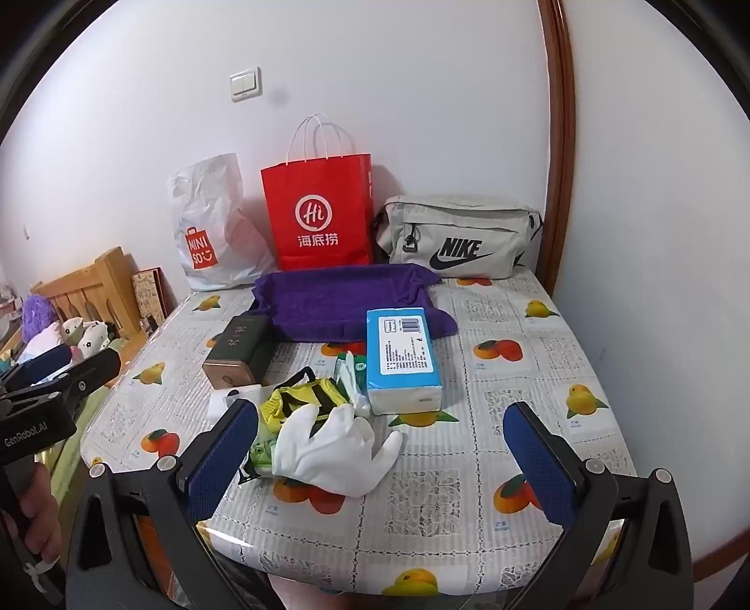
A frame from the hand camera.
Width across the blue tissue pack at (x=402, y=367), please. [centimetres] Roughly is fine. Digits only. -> 8
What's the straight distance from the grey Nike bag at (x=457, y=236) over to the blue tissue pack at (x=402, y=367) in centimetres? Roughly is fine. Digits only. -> 37
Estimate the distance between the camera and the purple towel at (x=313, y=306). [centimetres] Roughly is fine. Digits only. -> 57
